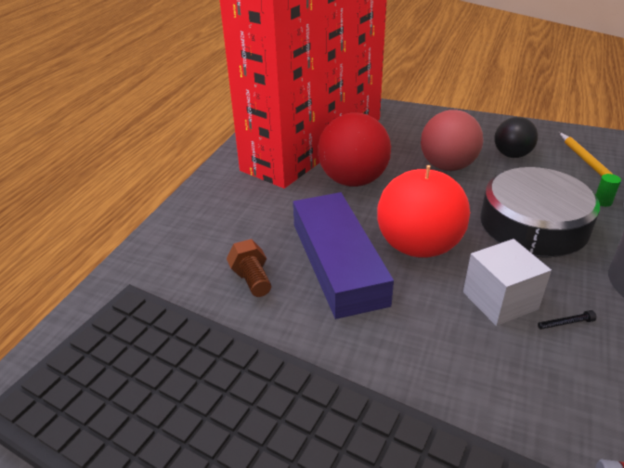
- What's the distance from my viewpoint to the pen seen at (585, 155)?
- It's about 546 millimetres away.
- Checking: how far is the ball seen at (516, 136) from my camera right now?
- It's 532 millimetres away.
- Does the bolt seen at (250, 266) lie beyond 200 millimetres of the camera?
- Yes
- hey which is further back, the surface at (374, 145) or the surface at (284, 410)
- The surface at (374, 145), I'd say.
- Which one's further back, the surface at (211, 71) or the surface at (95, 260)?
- The surface at (211, 71) sits farther back.
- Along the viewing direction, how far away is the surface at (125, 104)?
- Looks like 2357 millimetres.
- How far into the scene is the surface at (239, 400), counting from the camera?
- It's about 324 millimetres away.
